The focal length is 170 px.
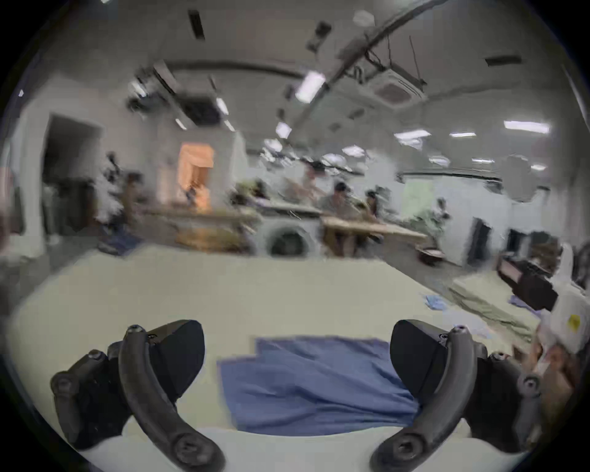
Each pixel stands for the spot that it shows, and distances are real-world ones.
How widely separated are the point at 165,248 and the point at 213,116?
543.0 cm

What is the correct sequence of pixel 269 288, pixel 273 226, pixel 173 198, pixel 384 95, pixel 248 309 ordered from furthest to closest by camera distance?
pixel 173 198 > pixel 384 95 > pixel 273 226 > pixel 269 288 > pixel 248 309

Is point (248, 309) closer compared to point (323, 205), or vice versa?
point (248, 309)

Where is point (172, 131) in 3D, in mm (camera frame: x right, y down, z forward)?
(-4229, -3629, 4327)

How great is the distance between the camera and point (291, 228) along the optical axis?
1554 mm

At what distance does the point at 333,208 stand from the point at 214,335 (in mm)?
2266

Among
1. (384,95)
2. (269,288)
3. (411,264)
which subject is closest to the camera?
(269,288)

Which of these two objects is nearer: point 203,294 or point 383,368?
point 383,368

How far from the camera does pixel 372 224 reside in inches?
88.37

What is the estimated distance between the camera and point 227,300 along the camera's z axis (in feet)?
1.933

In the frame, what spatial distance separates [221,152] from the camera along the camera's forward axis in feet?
17.778

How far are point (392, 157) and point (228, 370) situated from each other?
26.364 feet

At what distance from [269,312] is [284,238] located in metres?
1.065

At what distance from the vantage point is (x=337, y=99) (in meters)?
5.789

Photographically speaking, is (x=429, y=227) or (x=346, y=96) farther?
(x=346, y=96)

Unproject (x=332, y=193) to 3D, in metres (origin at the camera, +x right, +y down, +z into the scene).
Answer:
(0.530, -0.606, 2.380)

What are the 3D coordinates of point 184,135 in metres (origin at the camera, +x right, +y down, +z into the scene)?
(-3.969, -3.639, 4.802)

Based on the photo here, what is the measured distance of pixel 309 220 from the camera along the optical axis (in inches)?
62.05

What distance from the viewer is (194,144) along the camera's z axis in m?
5.054

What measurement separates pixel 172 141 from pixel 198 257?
20.529 feet

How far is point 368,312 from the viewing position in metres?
0.620

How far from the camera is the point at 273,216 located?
58.77 inches

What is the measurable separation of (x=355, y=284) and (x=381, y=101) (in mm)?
3897
